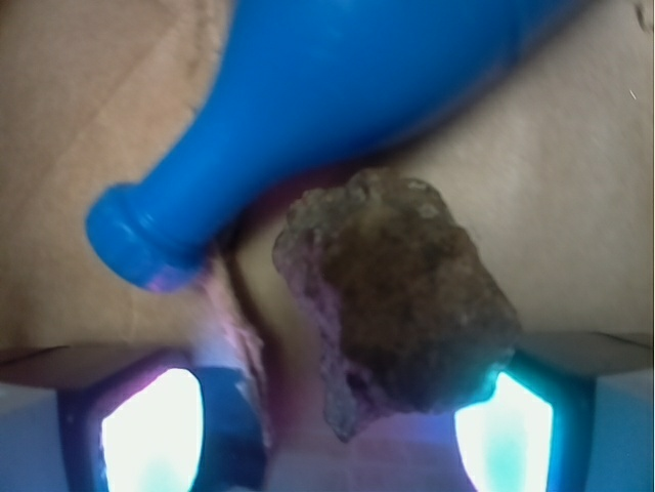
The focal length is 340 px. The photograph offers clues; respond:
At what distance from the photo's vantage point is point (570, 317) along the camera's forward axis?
66mm

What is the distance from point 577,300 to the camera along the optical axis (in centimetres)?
6.5

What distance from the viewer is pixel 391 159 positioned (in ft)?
0.215

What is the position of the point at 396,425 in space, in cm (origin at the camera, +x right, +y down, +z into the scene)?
(1.9, 3.8, 7.2)

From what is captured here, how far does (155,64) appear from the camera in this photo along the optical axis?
68 millimetres

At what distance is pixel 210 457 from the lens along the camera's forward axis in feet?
0.249

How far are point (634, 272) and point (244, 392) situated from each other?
87 mm

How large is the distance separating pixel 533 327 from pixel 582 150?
37 millimetres

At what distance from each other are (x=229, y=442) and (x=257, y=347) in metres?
0.024

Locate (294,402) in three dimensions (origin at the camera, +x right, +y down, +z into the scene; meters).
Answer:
(-0.004, 0.034, 0.074)

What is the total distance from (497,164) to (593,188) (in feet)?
0.065

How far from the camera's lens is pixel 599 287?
2.53 inches

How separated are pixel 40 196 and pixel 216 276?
4.7cm

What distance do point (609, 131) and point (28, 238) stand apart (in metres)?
0.130

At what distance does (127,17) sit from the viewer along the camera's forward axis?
2.66 inches

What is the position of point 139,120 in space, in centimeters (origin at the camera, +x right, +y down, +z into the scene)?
(-3.6, -2.8, 7.0)

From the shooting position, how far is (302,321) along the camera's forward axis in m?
0.072

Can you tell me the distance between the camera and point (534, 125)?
0.063 metres
